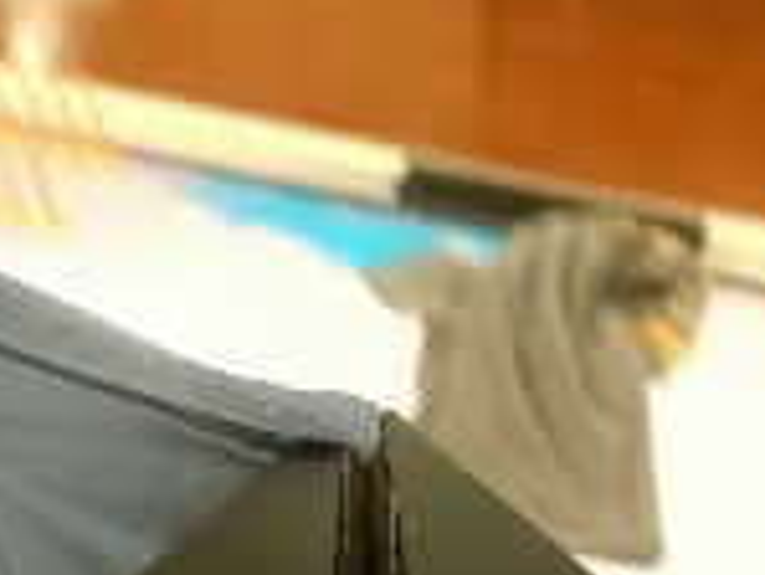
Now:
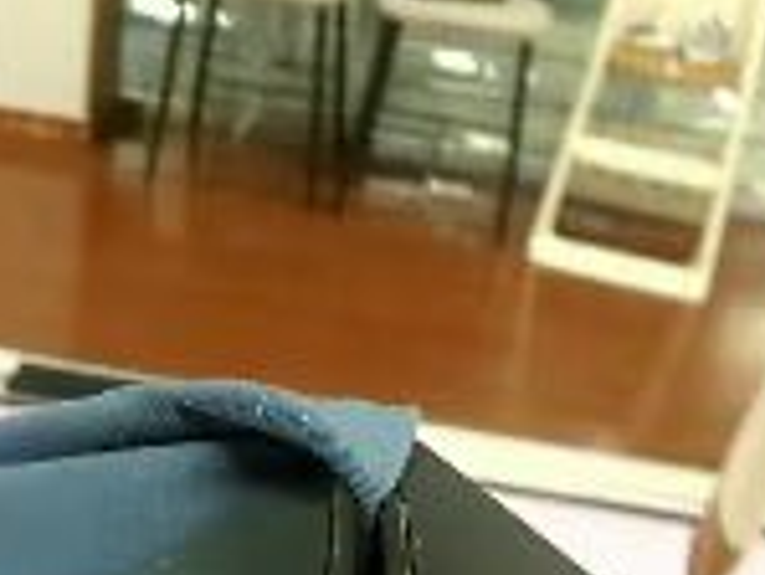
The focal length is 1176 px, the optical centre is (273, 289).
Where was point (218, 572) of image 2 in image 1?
on the gripper
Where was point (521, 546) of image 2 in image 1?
on the gripper
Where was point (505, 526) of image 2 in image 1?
on the gripper
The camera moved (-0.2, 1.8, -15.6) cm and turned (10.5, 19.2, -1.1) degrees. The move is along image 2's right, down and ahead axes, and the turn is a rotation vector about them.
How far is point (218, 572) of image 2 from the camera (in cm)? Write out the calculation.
Match in image 1: it moves with the camera, so can't triangulate
Estimated depth ≈ 11.8 cm
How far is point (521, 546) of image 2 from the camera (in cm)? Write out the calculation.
Match in image 1: it moves with the camera, so can't triangulate
Estimated depth ≈ 12.8 cm
